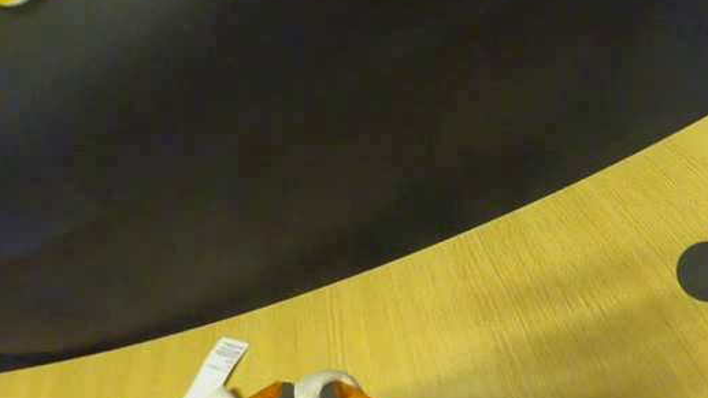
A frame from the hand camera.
How much further from the lens than point <470, 108> is the tag @ <210, 369>? Use inches.
2.4 inches
Tell me how far into the scene point <452, 259> sits, measured from the camera. Use inches.
14.4 inches
Is point <169, 372> in excess of 20 inches from the lens? (yes/no)
no
What's the distance from my viewpoint to point <189, 114>? Use inches.
10.9 inches
What's the z-distance of point <312, 345> from the camera? Use inches.
13.8 inches
Please estimate how far point <470, 108> lies from the tag @ <210, 369>. Use inches.
13.4 inches
Could you check if point <362, 145> is closer to the camera than 9.5 inches? (yes/no)
no
